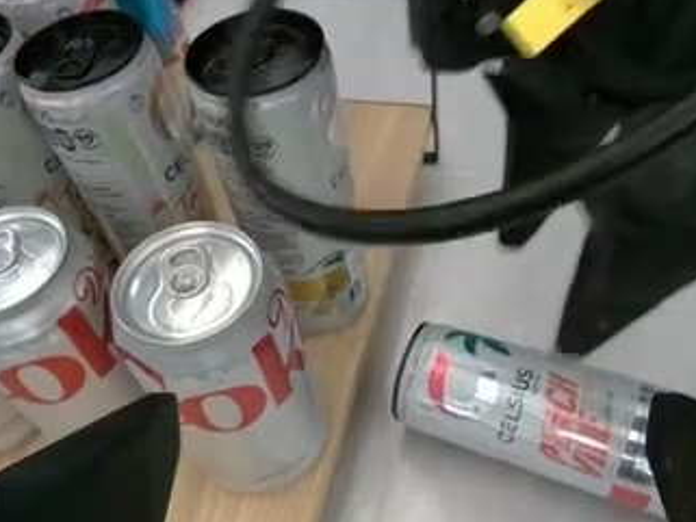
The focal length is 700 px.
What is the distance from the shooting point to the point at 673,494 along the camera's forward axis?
96 millimetres

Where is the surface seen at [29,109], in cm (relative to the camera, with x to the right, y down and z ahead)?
(-14.0, -6.6, 31.0)

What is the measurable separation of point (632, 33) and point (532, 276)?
0.785ft

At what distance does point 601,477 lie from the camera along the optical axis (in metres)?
0.303

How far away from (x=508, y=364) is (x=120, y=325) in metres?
0.177

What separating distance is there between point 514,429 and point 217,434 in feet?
0.444

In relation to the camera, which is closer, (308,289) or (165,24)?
(308,289)

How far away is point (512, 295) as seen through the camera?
426 mm

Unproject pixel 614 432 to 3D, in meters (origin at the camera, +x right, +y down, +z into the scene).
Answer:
(0.115, 0.074, 0.299)

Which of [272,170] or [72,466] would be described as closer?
[72,466]

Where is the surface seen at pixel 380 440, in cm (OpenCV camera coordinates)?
(1.7, 9.8, 37.5)

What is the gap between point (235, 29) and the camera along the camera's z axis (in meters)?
0.275

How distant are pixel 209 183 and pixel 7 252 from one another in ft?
0.396

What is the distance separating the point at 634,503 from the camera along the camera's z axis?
0.307 metres

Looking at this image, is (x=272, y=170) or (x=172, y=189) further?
(x=172, y=189)

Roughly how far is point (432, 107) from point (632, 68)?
268mm

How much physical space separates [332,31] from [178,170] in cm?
35.8

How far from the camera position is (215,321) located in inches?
9.07

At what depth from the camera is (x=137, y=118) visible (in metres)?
0.287

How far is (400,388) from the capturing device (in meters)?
0.342

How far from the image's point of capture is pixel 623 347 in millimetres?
394

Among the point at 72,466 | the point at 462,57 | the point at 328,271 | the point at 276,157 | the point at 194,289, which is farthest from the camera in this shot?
the point at 328,271

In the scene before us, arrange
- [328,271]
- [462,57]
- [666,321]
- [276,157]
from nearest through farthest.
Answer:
[462,57], [276,157], [328,271], [666,321]
